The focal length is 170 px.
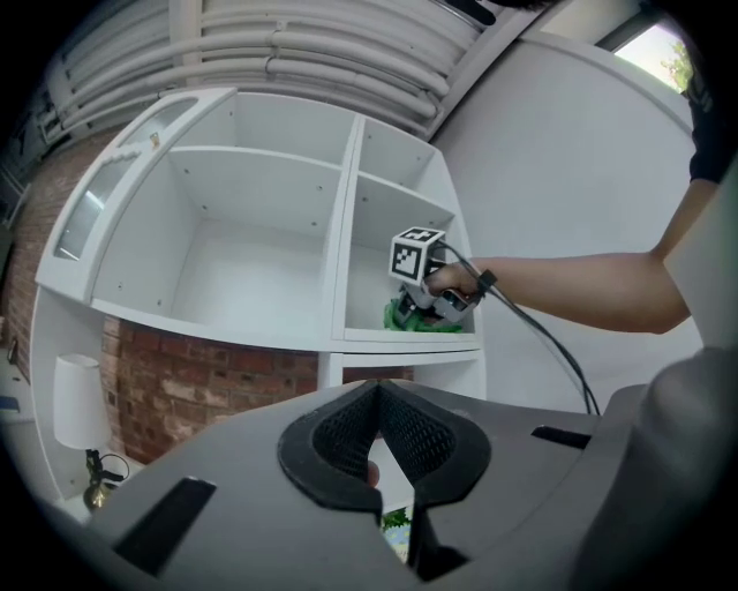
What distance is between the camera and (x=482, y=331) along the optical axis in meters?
0.324

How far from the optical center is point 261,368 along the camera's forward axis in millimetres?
399

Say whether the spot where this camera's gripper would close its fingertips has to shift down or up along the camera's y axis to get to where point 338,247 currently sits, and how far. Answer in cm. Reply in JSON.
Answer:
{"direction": "up", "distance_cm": 12.2}

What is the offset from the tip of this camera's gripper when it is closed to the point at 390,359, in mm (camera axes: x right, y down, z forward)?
(15, 37, 121)

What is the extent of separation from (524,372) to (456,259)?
0.484m

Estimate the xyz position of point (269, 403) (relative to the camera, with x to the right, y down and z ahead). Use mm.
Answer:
(-279, 294, 382)

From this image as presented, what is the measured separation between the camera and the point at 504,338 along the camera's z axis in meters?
0.555

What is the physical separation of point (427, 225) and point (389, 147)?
32.4cm

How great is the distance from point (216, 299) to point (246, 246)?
165mm

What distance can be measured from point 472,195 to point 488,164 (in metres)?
0.179

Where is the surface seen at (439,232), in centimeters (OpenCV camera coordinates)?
(10.8, -9.9, 26.5)

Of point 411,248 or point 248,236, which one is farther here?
point 248,236

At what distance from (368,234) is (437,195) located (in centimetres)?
24.5

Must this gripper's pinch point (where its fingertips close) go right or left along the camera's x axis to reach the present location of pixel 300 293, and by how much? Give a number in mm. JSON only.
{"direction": "left", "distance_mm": 204}

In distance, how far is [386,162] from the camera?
1.774 feet

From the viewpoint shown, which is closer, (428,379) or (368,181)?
(368,181)

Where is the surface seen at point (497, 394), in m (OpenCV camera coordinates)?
(0.474, 0.384, 0.530)

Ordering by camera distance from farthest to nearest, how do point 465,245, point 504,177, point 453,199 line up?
point 504,177, point 453,199, point 465,245

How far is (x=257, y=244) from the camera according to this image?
16.92 inches

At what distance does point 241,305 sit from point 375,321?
364mm

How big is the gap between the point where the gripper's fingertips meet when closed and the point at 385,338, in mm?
128

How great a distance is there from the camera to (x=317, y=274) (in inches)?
18.82

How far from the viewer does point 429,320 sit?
33.9 cm

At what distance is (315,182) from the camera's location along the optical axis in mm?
321

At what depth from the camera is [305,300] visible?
0.449 meters

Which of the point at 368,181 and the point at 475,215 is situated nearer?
the point at 368,181

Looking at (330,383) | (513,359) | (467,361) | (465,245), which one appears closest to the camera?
(330,383)
